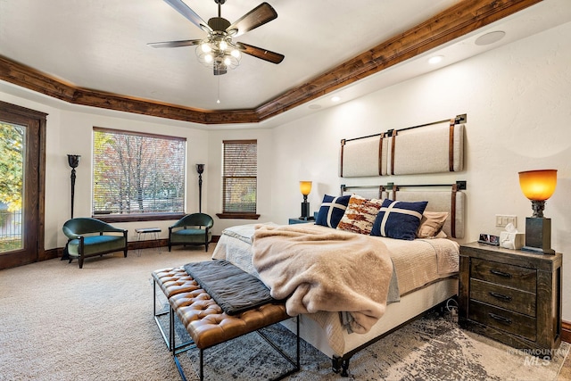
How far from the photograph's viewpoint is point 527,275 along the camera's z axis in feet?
6.44

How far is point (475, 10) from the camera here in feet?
7.35

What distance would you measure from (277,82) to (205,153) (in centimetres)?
278

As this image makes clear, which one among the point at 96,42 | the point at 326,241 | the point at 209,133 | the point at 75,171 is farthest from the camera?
the point at 209,133

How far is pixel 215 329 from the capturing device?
1.48 metres

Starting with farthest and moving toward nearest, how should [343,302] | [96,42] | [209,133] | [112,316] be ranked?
1. [209,133]
2. [96,42]
3. [112,316]
4. [343,302]

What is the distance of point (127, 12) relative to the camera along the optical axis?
8.21ft

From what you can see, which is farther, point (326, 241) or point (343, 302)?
point (326, 241)

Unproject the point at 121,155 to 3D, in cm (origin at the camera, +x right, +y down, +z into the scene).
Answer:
(-326, -69, 525)

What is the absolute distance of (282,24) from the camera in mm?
2668

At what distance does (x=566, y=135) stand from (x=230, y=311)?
2.97 metres

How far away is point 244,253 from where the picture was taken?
2545 mm

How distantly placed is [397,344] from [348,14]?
9.65 feet

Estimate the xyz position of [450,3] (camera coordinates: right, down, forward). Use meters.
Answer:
(1.46, -1.66, 2.34)

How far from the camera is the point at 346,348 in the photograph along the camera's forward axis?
176 centimetres

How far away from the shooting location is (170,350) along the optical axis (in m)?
1.98

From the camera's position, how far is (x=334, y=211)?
346 cm

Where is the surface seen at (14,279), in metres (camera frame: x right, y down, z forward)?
(-3.61, 1.19, 3.51)

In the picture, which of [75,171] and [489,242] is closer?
[489,242]

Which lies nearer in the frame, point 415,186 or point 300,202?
point 415,186

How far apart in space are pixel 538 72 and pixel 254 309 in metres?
3.10

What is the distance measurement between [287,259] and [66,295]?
283cm

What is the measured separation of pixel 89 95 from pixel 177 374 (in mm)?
4710
